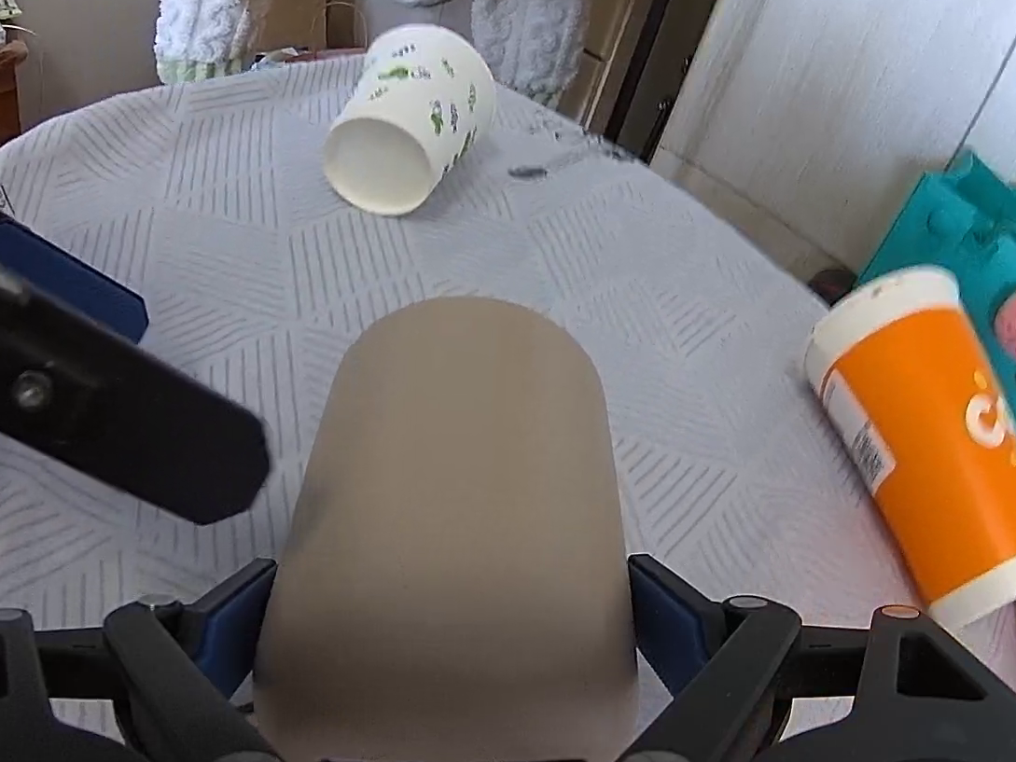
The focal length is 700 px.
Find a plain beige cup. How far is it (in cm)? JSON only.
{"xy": [452, 602], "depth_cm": 10.2}
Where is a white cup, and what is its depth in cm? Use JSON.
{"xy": [422, 104], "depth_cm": 27.8}
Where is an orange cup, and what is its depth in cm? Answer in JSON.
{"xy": [904, 382], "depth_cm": 22.8}
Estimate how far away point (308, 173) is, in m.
0.317
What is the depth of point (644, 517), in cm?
22.8
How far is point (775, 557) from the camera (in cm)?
22.8
